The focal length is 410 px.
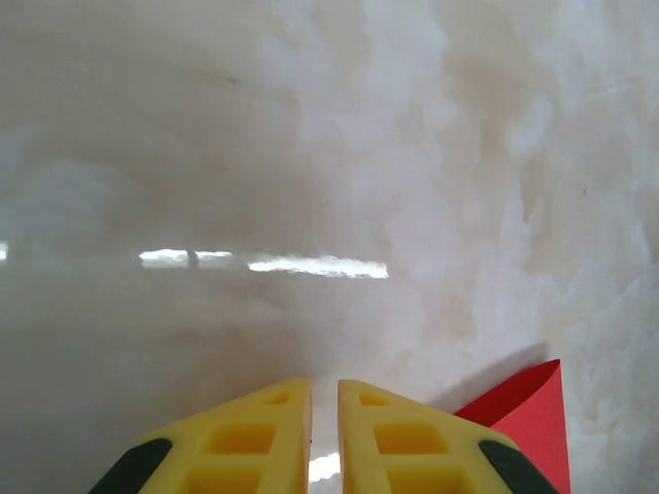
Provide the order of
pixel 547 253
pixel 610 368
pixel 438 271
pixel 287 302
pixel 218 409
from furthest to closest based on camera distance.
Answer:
pixel 610 368 → pixel 547 253 → pixel 438 271 → pixel 287 302 → pixel 218 409

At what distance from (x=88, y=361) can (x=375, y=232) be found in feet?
0.23

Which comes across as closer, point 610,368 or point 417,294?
point 417,294

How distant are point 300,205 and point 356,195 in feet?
0.05

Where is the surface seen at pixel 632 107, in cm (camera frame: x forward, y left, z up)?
(15.8, -12.2, 5.6)

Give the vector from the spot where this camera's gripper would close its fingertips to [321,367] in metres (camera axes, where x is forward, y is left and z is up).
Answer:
(0.008, 0.001, 0.005)

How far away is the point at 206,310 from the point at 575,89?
0.14 metres

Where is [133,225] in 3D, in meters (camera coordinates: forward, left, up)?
(0.077, 0.036, 0.005)

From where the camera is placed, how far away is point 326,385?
10.3 cm

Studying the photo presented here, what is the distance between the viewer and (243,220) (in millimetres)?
88

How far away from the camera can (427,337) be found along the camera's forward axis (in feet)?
0.39

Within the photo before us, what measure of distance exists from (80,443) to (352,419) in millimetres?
53

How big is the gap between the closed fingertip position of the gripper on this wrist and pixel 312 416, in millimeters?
11

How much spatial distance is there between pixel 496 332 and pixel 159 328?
0.10 m

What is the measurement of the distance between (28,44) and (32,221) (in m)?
0.03

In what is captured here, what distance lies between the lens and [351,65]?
0.315ft

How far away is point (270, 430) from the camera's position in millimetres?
69

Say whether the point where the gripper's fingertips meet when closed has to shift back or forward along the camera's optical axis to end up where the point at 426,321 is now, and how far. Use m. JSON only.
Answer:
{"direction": "forward", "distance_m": 0.023}

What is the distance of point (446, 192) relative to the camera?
0.12 m

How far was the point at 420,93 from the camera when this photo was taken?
0.11m

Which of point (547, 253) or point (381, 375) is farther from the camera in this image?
point (547, 253)

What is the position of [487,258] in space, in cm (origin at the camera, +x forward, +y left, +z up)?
(12.6, -5.1, -0.3)

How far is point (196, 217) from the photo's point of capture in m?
0.08

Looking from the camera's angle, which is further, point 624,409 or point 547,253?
point 624,409

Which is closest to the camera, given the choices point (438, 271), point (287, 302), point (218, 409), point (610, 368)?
point (218, 409)

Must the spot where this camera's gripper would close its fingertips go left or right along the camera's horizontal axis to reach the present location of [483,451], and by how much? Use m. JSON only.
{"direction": "right", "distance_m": 0.023}

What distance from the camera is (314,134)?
0.09 meters
